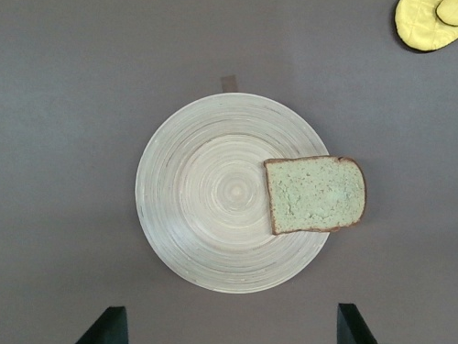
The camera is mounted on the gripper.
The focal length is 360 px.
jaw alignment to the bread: right: 3.7 inches and up: 0.3 inches
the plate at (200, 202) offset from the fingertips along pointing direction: 15.6 inches
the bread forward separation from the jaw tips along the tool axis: 13.9 inches
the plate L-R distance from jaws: left: 3.1 inches
